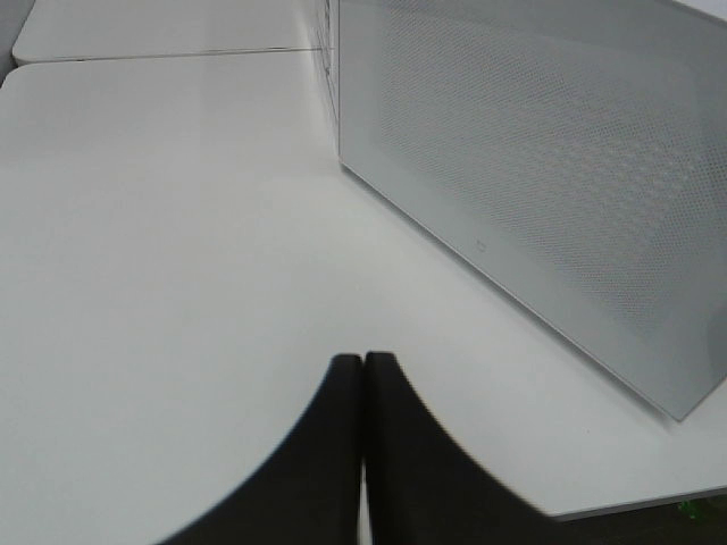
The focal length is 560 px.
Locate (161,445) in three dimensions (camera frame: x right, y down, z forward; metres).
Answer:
(-0.129, 0.128, 0.366)

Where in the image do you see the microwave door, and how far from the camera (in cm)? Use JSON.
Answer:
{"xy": [545, 192], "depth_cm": 36.1}

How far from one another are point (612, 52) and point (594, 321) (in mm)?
182

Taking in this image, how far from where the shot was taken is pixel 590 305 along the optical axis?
0.379 meters

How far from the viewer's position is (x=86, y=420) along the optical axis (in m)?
0.377

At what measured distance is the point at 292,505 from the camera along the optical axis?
66 mm

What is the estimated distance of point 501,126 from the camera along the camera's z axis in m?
0.364

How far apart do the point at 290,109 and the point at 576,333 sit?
0.379 meters

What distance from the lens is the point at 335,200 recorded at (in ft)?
1.712

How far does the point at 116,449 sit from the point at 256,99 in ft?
1.298

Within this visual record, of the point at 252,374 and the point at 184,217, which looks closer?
the point at 252,374

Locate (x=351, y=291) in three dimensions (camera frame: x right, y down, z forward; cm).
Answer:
(-0.8, 3.5, 45.3)

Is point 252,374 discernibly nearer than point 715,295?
No

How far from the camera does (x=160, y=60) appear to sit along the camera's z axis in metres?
0.671

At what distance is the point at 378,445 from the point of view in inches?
3.40

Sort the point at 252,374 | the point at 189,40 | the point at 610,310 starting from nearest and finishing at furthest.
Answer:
the point at 610,310, the point at 252,374, the point at 189,40

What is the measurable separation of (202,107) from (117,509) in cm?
41.4

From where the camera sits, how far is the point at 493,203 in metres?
0.404
